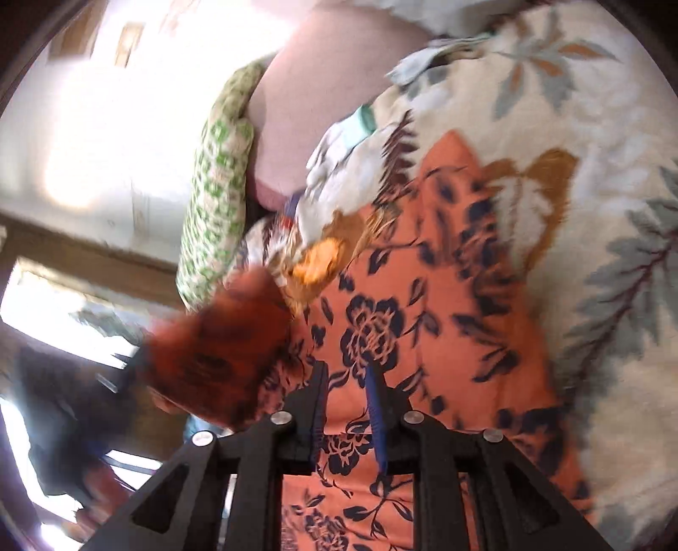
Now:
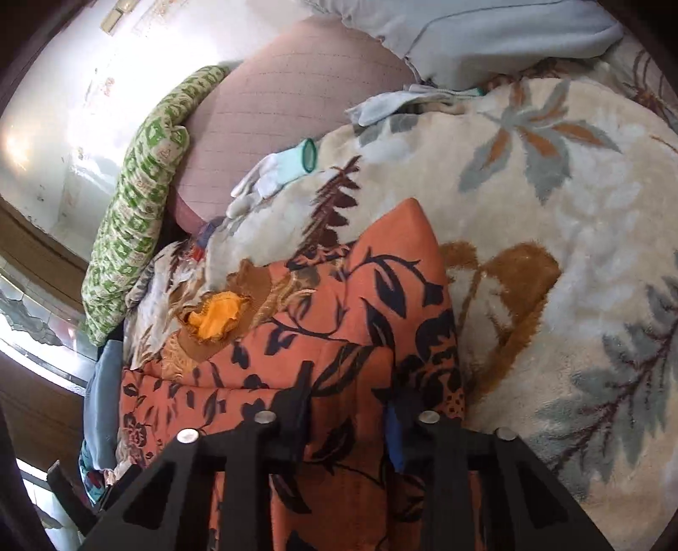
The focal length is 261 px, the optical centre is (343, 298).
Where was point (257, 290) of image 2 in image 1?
[351, 231]
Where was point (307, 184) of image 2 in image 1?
[373, 142]
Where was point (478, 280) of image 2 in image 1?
[521, 184]
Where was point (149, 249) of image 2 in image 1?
[238, 232]
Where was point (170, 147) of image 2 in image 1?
[239, 139]
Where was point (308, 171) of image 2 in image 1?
[371, 131]
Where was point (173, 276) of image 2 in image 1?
[268, 248]
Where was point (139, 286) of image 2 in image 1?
[235, 267]
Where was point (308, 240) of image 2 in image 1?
[385, 184]
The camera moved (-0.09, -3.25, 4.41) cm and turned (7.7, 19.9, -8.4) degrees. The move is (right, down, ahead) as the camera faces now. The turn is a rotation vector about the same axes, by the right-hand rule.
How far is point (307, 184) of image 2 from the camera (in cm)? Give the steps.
In image 1: (373, 142)
Lens distortion: too large to triangulate
Estimated depth ≈ 28.5 cm
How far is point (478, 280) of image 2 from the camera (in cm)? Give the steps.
In image 1: (521, 184)
Lens distortion: too large to triangulate
Estimated depth ≈ 13.5 cm
